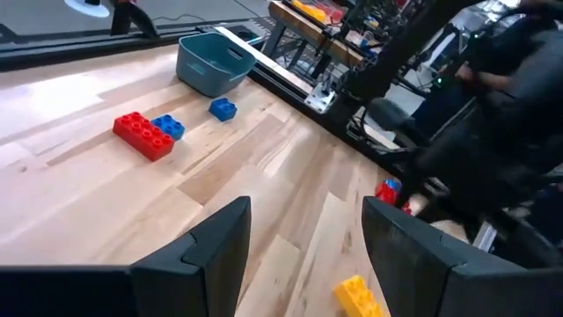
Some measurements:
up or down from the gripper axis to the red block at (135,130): down
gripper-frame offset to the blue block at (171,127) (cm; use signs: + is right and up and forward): (-15.3, -2.7, 25.6)
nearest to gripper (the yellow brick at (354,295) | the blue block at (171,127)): yellow brick
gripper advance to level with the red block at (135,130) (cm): 22.5
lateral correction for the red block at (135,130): left
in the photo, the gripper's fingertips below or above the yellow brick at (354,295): above
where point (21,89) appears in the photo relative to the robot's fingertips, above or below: above
